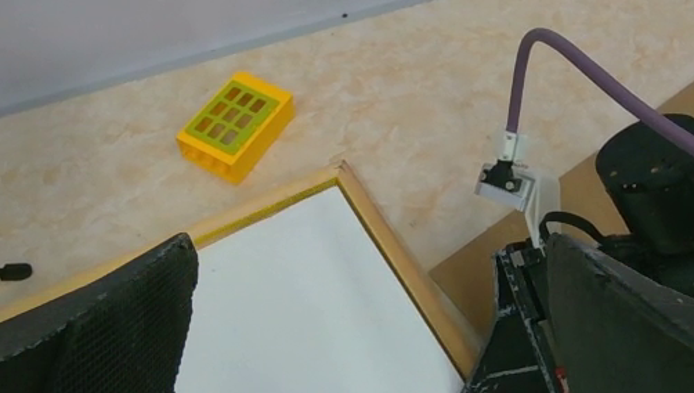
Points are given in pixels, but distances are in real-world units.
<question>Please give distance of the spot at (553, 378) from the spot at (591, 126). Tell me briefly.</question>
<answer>Close to 30.7 centimetres.</answer>
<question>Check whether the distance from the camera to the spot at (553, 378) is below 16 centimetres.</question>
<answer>No</answer>
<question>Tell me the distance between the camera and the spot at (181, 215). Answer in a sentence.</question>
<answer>It's about 53.4 centimetres away.</answer>
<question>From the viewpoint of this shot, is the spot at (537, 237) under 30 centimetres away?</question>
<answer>No</answer>
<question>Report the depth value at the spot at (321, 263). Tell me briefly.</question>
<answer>Looks like 50.7 centimetres.</answer>
